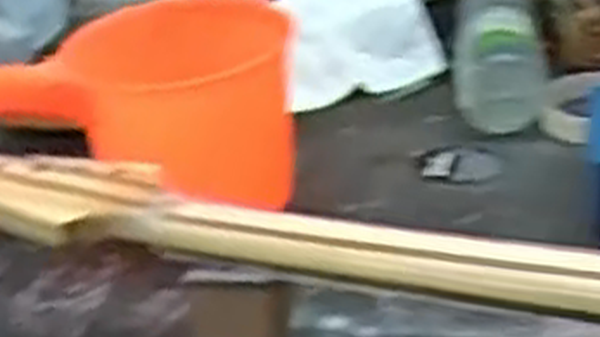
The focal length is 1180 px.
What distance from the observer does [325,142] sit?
0.89 metres

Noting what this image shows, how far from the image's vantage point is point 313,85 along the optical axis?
0.99m

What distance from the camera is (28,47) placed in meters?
1.03

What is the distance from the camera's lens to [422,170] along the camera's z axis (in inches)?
33.78

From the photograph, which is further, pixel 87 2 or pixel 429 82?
pixel 87 2

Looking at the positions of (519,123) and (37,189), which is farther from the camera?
(519,123)

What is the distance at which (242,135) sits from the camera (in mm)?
794

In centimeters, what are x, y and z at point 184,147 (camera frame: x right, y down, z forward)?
(-7.7, -1.4, 79.0)

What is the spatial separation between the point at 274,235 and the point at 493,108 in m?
0.28

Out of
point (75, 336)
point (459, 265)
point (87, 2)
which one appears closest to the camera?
point (459, 265)

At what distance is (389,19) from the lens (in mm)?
982

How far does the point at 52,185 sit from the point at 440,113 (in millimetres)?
346

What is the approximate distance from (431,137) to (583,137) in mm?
111

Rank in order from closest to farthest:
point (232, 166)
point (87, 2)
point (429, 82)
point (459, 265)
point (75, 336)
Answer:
point (459, 265)
point (75, 336)
point (232, 166)
point (429, 82)
point (87, 2)

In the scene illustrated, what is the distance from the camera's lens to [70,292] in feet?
2.53

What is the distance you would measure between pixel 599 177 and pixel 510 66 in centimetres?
17.5

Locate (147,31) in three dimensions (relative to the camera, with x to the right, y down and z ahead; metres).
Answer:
(-0.112, -0.100, 0.873)

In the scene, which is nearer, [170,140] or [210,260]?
[210,260]

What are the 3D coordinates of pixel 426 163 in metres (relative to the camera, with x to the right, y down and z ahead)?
(0.092, -0.004, 0.860)

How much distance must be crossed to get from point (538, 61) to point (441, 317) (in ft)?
0.99

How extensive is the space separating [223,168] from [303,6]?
0.22 meters

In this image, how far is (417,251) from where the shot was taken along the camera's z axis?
63.9 centimetres

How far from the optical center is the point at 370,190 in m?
0.87
